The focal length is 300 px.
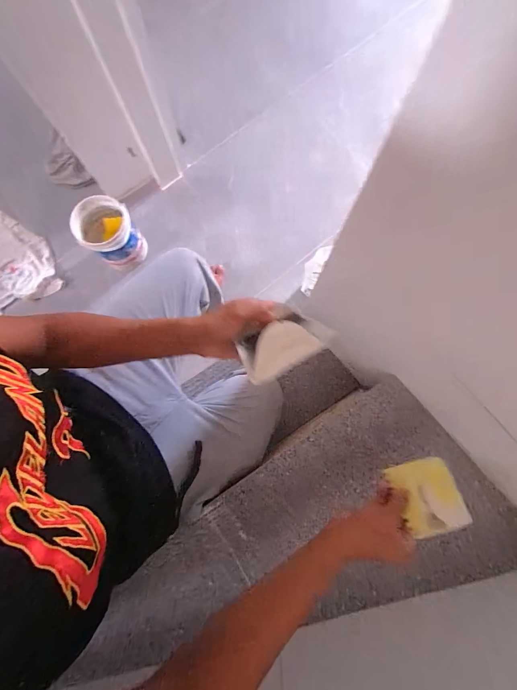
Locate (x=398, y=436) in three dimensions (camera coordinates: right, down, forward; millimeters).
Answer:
(254, 165, 537)

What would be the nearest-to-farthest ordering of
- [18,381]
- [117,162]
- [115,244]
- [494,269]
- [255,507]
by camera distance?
[18,381], [494,269], [255,507], [115,244], [117,162]

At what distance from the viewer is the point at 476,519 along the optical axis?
20.13 inches

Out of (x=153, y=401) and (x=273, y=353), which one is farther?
(x=153, y=401)

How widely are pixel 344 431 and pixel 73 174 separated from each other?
54.91 inches

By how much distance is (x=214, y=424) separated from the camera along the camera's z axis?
21.86 inches

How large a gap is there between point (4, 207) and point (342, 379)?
1555 mm

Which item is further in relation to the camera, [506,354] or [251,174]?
[251,174]

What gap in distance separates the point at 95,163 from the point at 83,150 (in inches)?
2.02

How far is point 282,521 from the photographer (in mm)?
515

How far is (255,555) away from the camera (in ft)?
1.66

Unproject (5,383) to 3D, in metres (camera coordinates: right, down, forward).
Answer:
(-0.246, 0.037, 0.288)

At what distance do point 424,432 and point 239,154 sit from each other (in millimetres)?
1203

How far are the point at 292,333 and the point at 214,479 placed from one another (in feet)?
1.05

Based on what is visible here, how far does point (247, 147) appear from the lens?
119.9 cm

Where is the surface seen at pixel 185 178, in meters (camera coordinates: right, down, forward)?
(-0.290, -0.663, 1.184)

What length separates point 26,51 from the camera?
85.1 cm

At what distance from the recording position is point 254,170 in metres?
1.22

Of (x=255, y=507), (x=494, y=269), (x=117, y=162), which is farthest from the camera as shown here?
(x=117, y=162)

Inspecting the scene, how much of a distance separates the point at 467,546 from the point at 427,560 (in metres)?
0.07

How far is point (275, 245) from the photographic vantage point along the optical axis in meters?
1.20

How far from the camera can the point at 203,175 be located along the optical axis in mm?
1195
